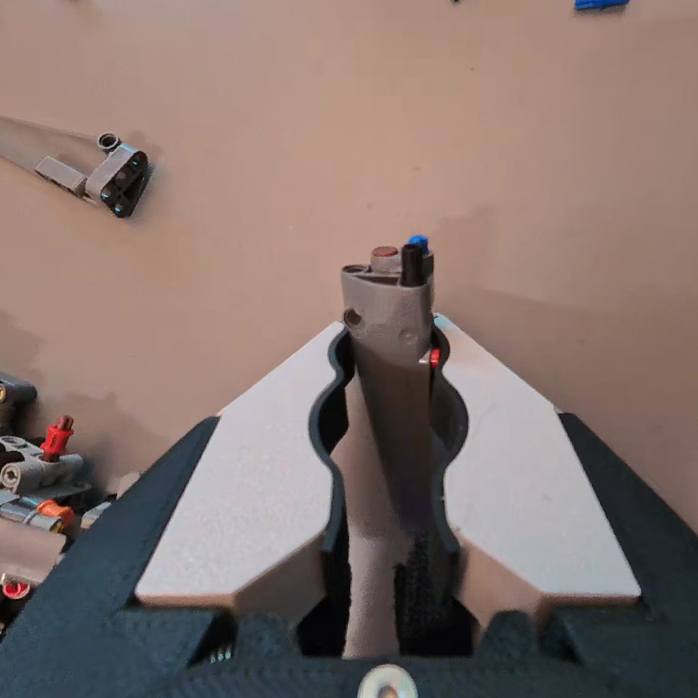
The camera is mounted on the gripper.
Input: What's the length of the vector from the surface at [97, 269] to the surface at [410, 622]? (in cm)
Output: ~16.8 centimetres
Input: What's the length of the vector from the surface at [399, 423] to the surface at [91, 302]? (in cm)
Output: ~13.2 centimetres
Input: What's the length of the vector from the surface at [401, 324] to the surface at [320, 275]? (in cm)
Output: ~6.2 centimetres
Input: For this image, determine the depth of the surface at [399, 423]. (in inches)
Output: ~4.9 inches
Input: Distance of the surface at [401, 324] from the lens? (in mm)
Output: ~110 millimetres
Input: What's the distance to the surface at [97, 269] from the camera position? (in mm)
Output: ~189 millimetres
